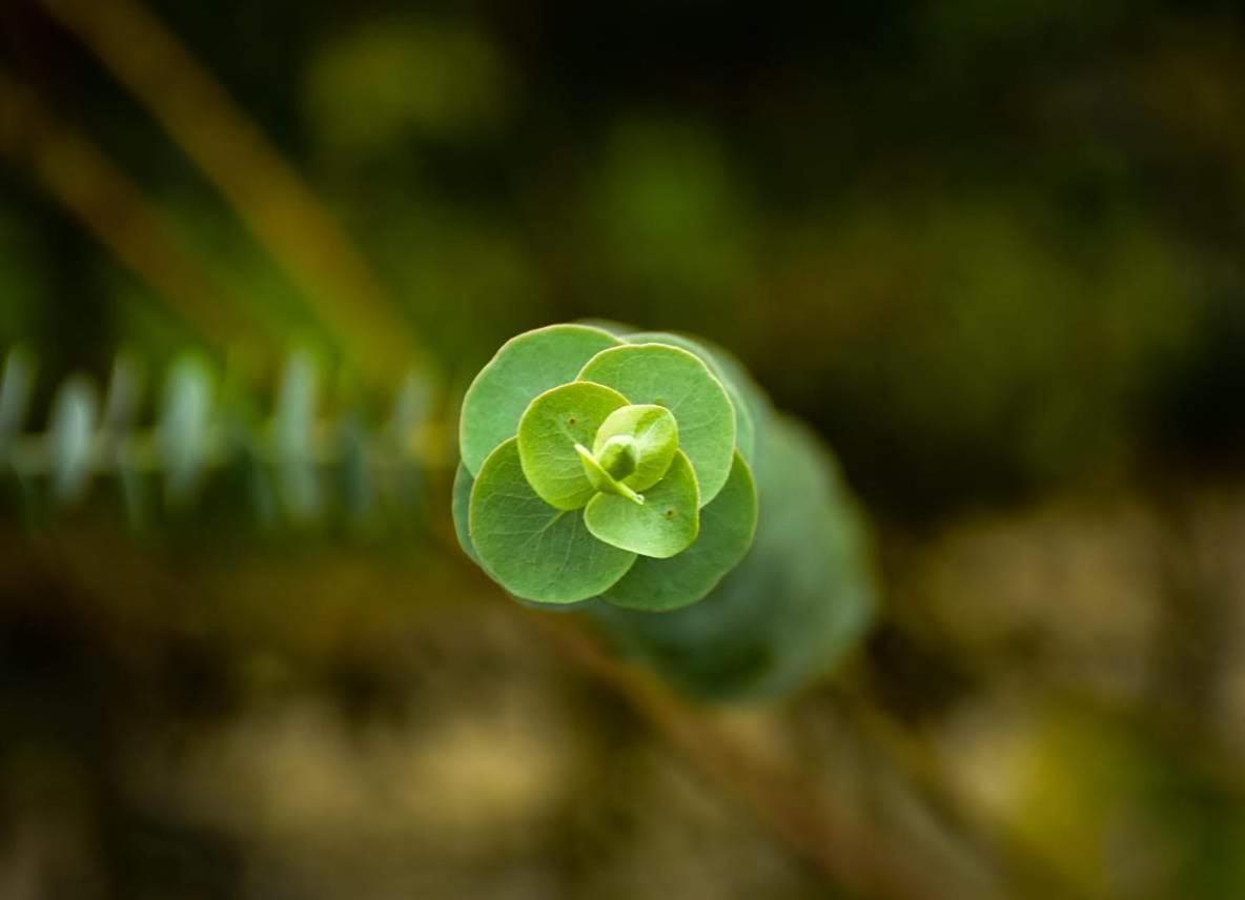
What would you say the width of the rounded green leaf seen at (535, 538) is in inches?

about 1.0 inches

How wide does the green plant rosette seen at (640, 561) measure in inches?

about 1.7 inches

